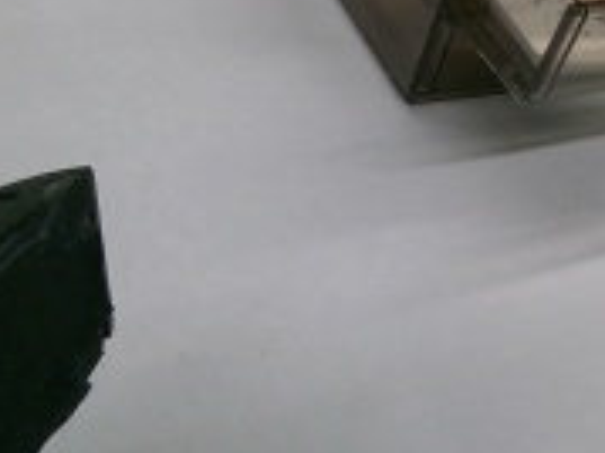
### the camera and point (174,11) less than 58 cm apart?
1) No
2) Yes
2

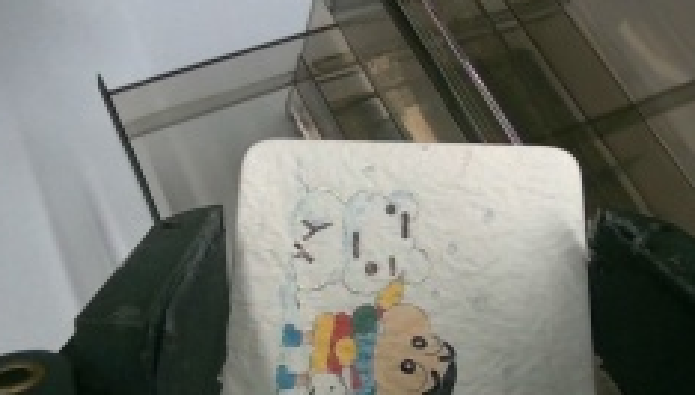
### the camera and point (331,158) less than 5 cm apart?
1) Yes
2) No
2

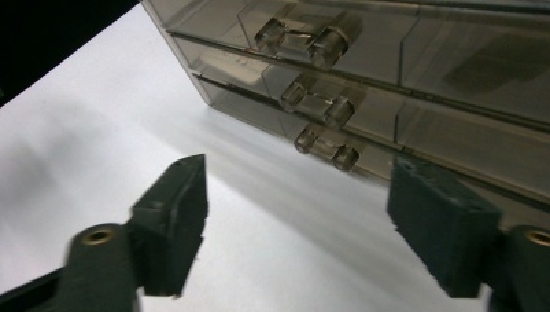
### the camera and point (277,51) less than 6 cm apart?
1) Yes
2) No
2

